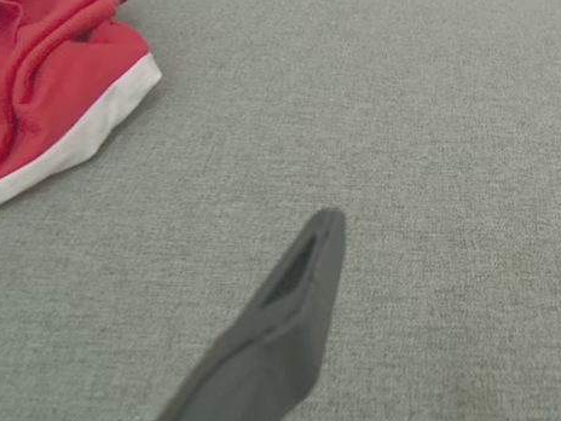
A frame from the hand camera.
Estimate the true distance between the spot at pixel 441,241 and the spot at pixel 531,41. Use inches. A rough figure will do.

Approx. 6 inches

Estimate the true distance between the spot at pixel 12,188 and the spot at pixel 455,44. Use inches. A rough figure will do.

Approx. 8 inches

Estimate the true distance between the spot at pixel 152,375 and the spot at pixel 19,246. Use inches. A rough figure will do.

Approx. 3 inches

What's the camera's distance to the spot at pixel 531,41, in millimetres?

Approx. 278 millimetres

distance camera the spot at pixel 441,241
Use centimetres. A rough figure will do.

Approx. 19 centimetres

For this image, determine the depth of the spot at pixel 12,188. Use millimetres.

Approx. 222 millimetres

